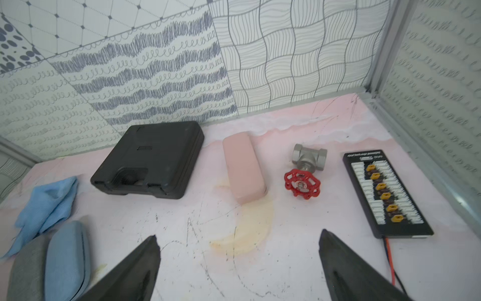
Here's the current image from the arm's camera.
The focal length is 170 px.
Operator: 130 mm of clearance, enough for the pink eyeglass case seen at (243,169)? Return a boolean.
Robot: true
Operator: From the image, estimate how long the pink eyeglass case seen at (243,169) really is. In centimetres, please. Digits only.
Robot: 16.3
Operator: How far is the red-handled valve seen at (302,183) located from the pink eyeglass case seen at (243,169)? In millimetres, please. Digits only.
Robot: 121
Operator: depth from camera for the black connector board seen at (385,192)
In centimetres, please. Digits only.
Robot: 27.9
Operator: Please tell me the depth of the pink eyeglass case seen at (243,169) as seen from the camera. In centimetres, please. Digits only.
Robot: 35.9
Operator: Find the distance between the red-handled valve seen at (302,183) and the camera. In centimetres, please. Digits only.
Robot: 29.2
